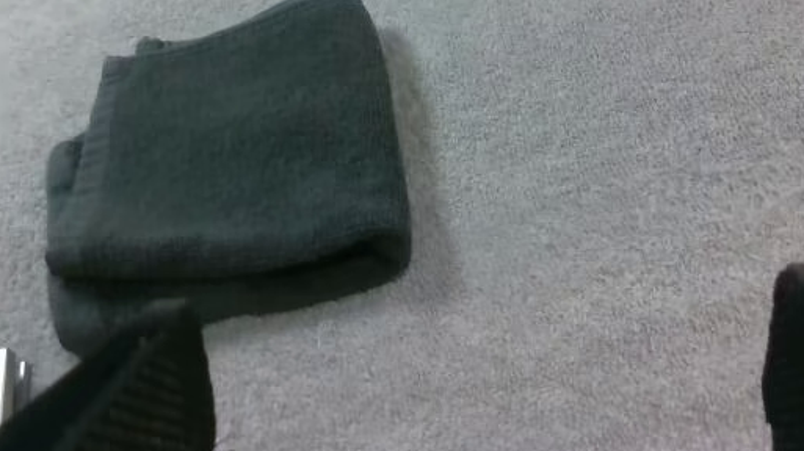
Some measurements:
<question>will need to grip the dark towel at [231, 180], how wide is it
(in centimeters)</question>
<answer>13.7 centimeters.</answer>
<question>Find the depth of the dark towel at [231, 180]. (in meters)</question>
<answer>0.344 meters.</answer>
